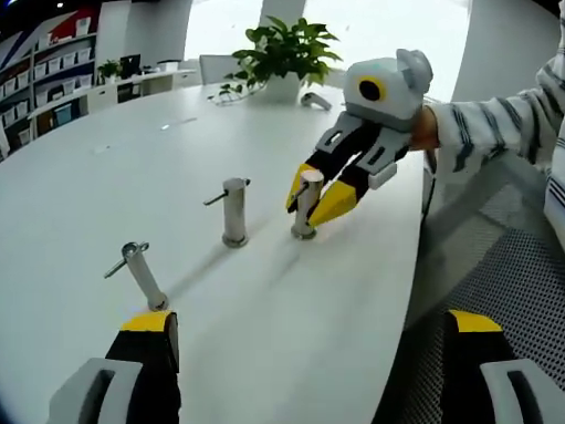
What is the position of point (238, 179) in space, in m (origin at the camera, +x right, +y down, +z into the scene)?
(-0.039, -0.028, 0.200)

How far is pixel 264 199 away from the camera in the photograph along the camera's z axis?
0.294 m

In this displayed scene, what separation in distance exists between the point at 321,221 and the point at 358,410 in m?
0.156

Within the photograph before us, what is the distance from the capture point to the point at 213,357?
136mm

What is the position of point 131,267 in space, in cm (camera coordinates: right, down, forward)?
(-9.9, 3.5, 12.5)

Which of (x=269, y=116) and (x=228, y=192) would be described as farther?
(x=269, y=116)

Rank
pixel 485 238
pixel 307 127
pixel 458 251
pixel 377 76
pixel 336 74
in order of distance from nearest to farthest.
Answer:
1. pixel 377 76
2. pixel 485 238
3. pixel 458 251
4. pixel 307 127
5. pixel 336 74

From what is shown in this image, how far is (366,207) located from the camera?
0.306 m

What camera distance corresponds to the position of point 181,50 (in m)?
3.290

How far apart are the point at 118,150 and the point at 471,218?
2.020 ft

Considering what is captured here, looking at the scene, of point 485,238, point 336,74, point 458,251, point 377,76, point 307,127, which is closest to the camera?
point 377,76

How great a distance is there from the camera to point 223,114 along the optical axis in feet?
2.037

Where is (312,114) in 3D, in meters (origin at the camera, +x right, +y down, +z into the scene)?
(0.094, -0.325, 0.727)

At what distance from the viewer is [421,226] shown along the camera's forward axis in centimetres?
30.0

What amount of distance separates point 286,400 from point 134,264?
0.131m

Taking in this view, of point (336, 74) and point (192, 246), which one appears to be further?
point (336, 74)

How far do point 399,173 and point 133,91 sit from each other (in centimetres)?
436.6

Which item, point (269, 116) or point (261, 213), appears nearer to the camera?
point (261, 213)

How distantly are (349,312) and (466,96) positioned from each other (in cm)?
248.5

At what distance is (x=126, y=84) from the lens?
2762 millimetres

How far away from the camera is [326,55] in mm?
701

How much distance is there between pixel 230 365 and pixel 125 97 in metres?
4.197

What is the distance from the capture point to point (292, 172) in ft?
1.191
